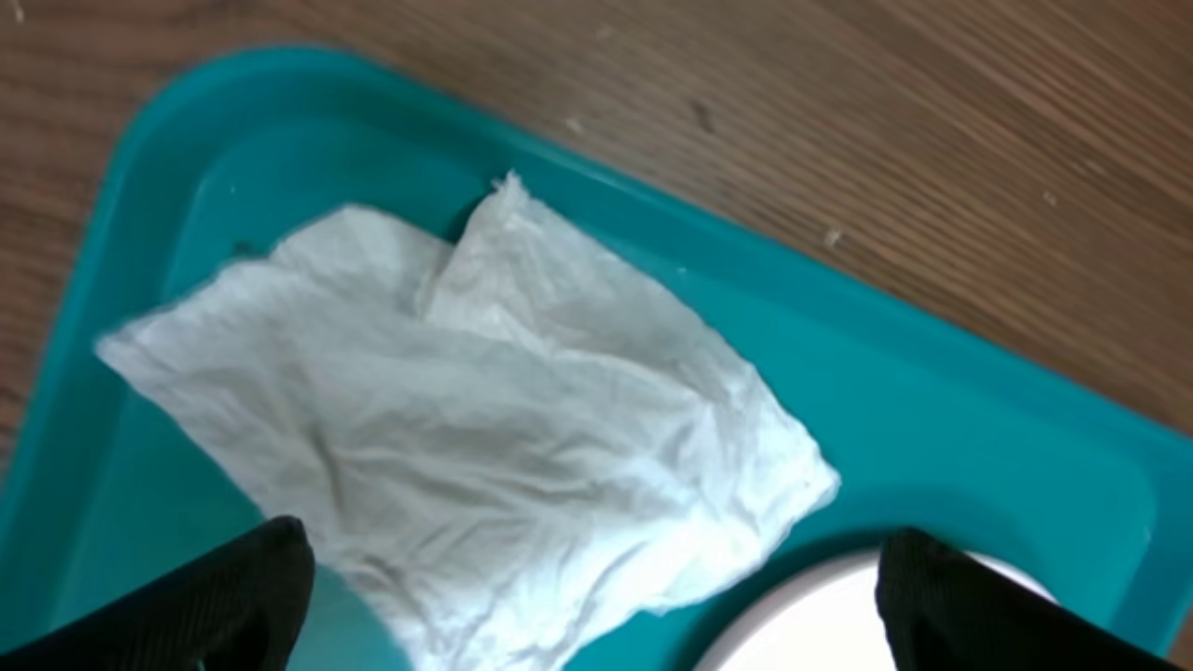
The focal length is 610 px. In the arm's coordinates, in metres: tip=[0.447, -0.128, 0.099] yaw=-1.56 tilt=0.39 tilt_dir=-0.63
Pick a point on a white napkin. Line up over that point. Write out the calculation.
White napkin: at (545, 468)
Where the gripper would land: (525, 408)
Error right in the image ~ 0.005 m
Error up in the image ~ -0.018 m
Image right, in the arm's axes = (cos(yaw), sin(yaw)) = (cos(-1.56), sin(-1.56)) = (0.011, -1.000)
Image up, in the arm's axes = (-sin(yaw), cos(yaw)) = (1.000, 0.011)
Move = error right * image right + error up * image up = 0.005 * (0.011, -1.000) + (-0.018) * (1.000, 0.011) = (-0.018, -0.005) m
Goal = tip + move = (0.447, -0.128) + (-0.018, -0.005) = (0.429, -0.133) m
Length of the move = sqrt((-0.018)**2 + (-0.005)**2) = 0.019 m
Lined up to begin with (within 0.02 m)? 0.019 < 0.02, so yes
